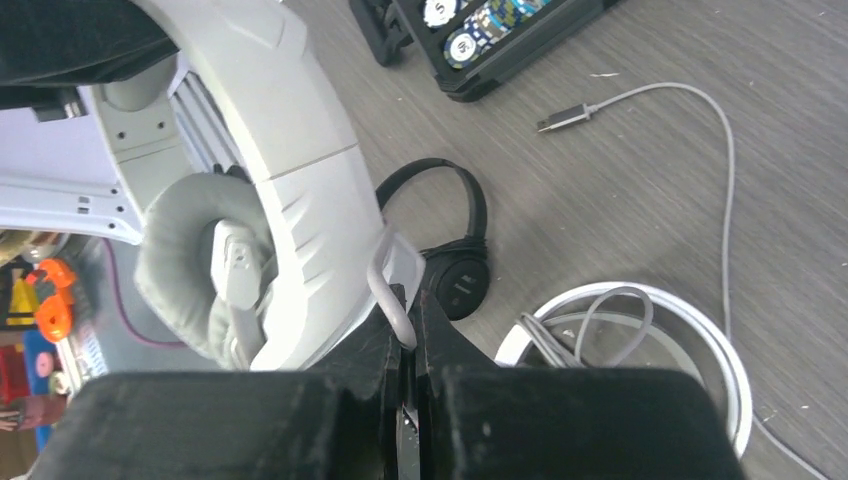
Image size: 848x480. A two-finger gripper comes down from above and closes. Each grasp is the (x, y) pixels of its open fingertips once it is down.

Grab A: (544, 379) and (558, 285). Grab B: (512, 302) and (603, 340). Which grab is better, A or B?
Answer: B

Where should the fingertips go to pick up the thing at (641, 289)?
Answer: [[616, 333], [637, 270]]

